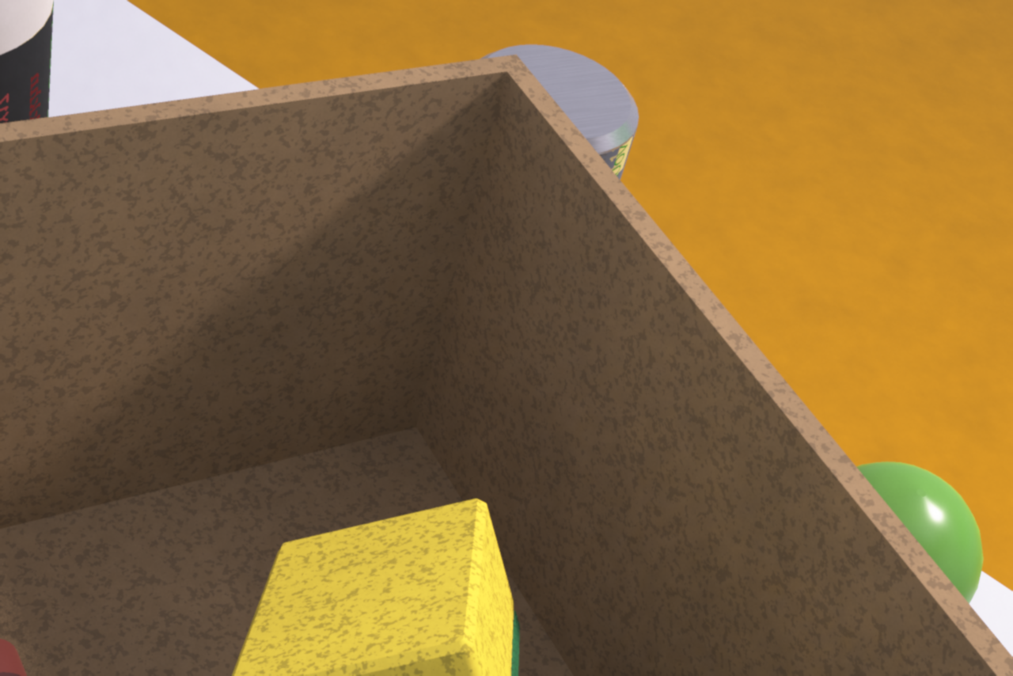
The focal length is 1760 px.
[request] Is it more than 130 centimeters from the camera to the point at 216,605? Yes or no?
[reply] No.
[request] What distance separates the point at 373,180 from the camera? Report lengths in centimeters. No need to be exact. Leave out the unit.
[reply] 57
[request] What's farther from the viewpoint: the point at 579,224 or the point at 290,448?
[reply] point at 290,448
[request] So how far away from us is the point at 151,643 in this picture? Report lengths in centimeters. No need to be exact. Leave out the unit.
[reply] 58
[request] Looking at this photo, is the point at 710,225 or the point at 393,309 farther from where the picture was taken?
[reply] point at 710,225
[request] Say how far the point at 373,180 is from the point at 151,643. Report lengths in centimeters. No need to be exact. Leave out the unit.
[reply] 17
